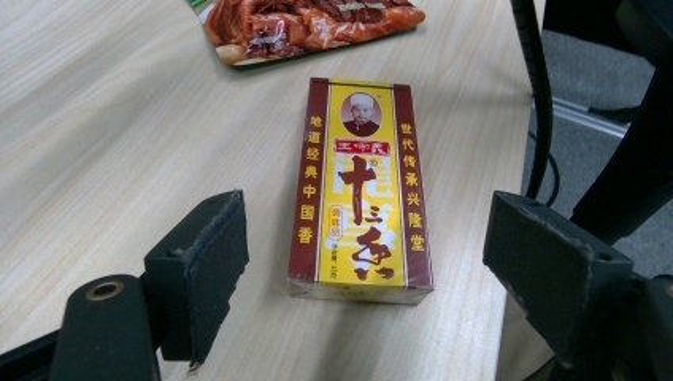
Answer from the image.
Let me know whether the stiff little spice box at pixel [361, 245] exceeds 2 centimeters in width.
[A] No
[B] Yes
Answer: B
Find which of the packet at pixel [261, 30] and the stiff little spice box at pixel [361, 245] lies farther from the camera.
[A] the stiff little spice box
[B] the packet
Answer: B
